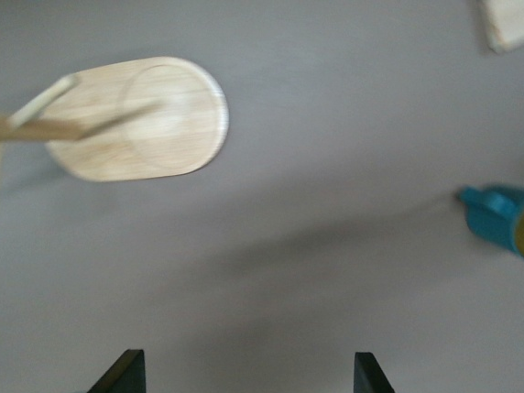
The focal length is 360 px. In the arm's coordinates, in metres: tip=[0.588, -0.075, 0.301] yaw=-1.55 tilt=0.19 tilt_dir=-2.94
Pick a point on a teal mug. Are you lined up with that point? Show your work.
Teal mug: pixel (518, 219)
Going straight down, the gripper lands at: (256, 208)
Gap right in the picture: about 0.284 m
Gap up in the picture: about 0.001 m
Picture right, in the arm's axes = (cos(yaw), sin(yaw)) = (cos(-1.55), sin(-1.55)) = (0.021, -1.000)
Picture up, in the arm's axes = (-sin(yaw), cos(yaw)) = (1.000, 0.021)
Move = gap right * picture right + gap up * picture up = 0.284 * (0.021, -1.000) + 0.001 * (1.000, 0.021) = (0.007, -0.284) m
Target = tip + move = (0.588, -0.075) + (0.007, -0.284) = (0.595, -0.359) m
Distance to move = sqrt(0.007^2 + (-0.284)^2) = 0.284 m
Lined up (within 0.02 m)? 0.284 >= 0.02, so no
